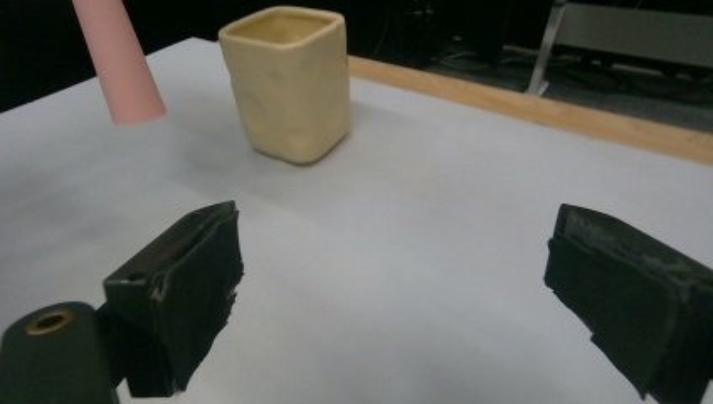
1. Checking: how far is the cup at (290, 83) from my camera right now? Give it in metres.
The depth is 0.273 metres.
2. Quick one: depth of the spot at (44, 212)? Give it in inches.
Estimated at 12.1 inches.
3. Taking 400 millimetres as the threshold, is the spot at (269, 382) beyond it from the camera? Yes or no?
No.
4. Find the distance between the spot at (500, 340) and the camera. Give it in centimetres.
I'd estimate 20.7 centimetres.
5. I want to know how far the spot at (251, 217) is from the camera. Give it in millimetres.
The depth is 290 millimetres.
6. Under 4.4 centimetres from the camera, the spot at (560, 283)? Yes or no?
No.
